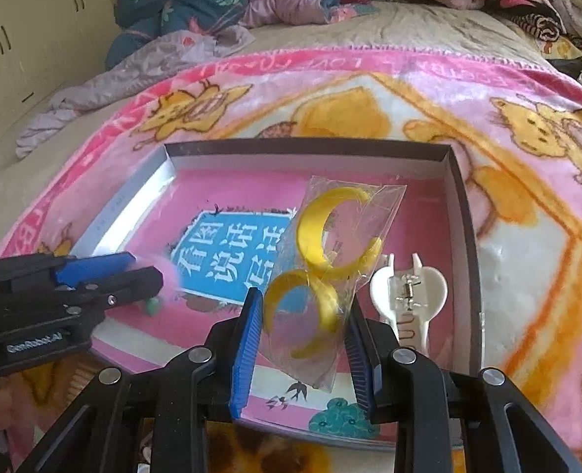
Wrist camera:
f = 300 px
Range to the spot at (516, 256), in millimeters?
180 mm.
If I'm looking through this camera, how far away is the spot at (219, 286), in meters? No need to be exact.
0.22 m.
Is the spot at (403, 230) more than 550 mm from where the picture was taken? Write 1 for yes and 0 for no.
0
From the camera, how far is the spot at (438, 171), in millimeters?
240 mm.
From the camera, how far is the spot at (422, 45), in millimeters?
567 mm.
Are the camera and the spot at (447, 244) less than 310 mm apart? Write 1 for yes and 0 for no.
1
